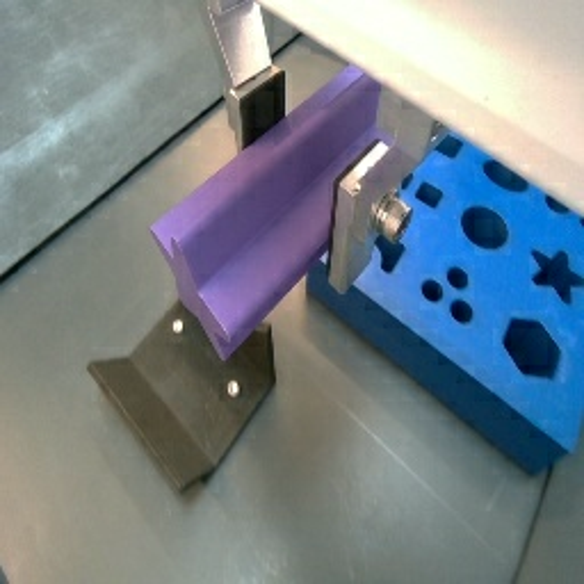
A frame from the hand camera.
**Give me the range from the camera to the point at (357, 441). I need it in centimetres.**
I'd say 30.0 cm.

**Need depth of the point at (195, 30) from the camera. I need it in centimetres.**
About 50.1 cm from the camera.

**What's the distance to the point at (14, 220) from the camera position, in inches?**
Close to 15.2 in.

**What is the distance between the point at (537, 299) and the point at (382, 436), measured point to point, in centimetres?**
Just about 15.7 cm.

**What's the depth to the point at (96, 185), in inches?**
It's 16.8 in away.

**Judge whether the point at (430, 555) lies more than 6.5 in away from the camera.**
Yes.

